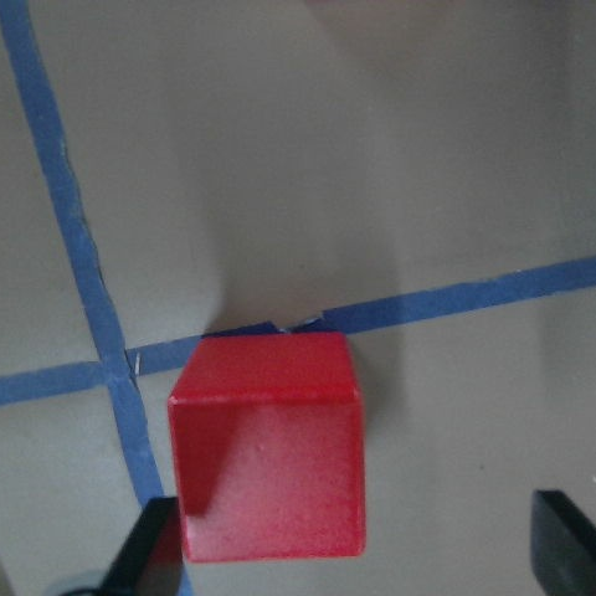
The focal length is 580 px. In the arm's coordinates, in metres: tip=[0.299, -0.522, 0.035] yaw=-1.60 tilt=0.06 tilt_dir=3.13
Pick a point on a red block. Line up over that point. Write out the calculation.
Red block: at (271, 453)
Spot straight below the gripper: (351, 505)
Error right in the image ≈ -0.021 m
Error up in the image ≈ 0.019 m
Image right, in the arm's axes = (cos(yaw), sin(yaw)) = (cos(-1.60), sin(-1.60)) = (-0.029, -1.000)
Image up, in the arm's axes = (-sin(yaw), cos(yaw)) = (1.000, -0.029)
Move = error right · image right + error up · image up = -0.021 · (-0.029, -1.000) + 0.019 · (1.000, -0.029) = (0.020, 0.020) m
Goal = tip + move = (0.299, -0.522) + (0.020, 0.020) = (0.319, -0.502) m
Distance to move = √(0.020² + 0.020²) = 0.028 m
Already lined up (within 0.02 m)? 0.028 ≥ 0.02, so no
